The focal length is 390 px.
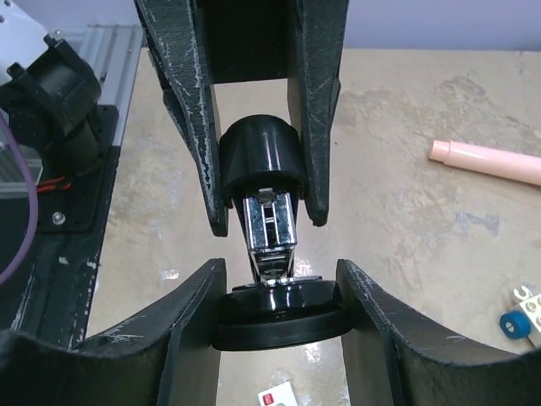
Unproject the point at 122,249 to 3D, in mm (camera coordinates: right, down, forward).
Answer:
(-161, 51, 431)

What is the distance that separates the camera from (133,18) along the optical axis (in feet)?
2.142

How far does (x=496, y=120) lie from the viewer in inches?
22.44

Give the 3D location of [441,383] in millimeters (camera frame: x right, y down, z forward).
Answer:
(22, 24, 49)

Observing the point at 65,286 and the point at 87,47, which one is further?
the point at 87,47

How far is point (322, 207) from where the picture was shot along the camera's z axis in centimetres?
12.9

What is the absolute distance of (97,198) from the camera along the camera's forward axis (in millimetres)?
458

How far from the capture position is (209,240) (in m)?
0.441

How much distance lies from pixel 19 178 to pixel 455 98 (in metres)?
0.605

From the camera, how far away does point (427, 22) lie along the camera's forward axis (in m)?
0.668

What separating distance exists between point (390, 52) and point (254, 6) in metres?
0.574

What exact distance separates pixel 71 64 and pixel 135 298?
236 millimetres

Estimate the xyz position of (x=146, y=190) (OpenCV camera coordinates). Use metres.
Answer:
(-0.148, -0.014, 0.478)

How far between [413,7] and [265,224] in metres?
0.665

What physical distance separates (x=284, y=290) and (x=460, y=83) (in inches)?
24.60

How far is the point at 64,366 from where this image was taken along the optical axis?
0.044 meters

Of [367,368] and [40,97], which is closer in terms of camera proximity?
[367,368]

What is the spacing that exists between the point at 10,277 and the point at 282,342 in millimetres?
402

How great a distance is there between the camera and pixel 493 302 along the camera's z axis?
40.4 cm

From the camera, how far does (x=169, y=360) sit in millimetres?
73

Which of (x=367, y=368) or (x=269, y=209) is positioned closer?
(x=367, y=368)

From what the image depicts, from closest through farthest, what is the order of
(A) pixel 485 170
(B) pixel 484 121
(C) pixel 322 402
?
(C) pixel 322 402
(A) pixel 485 170
(B) pixel 484 121

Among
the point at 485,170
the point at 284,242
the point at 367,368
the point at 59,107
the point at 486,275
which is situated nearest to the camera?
the point at 367,368
